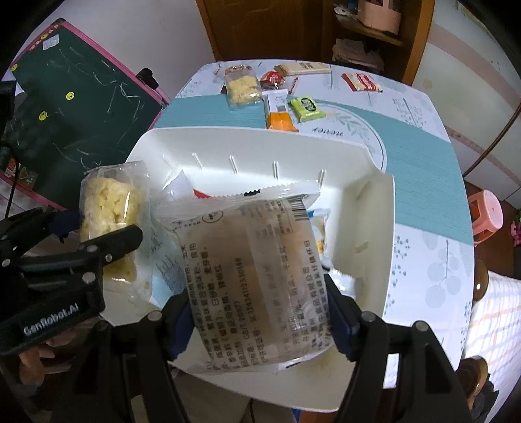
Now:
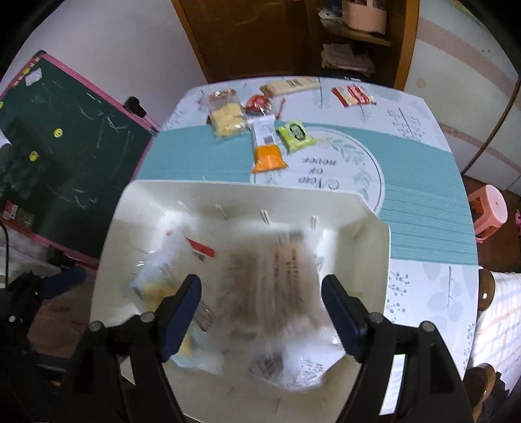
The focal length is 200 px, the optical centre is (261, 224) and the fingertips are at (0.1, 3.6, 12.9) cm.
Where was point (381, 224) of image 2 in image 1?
[385, 178]
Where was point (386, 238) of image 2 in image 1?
[390, 193]
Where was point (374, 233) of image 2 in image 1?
[379, 188]
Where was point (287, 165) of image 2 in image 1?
[297, 130]
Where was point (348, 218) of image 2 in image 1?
[354, 174]
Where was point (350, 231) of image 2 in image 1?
[354, 190]
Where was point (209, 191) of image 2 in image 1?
[222, 138]
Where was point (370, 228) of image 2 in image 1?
[375, 184]
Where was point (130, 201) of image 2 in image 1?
[142, 151]
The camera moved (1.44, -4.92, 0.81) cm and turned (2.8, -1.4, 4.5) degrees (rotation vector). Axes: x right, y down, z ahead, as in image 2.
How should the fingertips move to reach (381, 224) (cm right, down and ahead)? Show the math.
Same point in image 1: (385, 178)
Lens distortion: too large to triangulate
Estimated depth ≈ 15.8 cm
Right of the camera ≈ 10.9 cm
Down from the camera ≈ 0.0 cm
From the fingertips = (right, down, depth) - fingertips = (10.9, 0.0, 15.8) - (0.1, 3.6, 12.9) = (10.8, -3.6, 2.9) cm
Between the fingers? no
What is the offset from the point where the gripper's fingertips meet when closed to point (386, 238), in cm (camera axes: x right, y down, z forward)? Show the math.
Same point in image 1: (390, 193)
Lens distortion: too large to triangulate
Estimated depth ≈ 14.4 cm
Right of the camera ≈ 10.6 cm
Down from the camera ≈ 1.2 cm
From the fingertips = (right, down, depth) - fingertips = (10.6, 1.2, 14.4) - (0.1, 3.6, 12.9) = (10.5, -2.4, 1.5) cm
Between the fingers? no
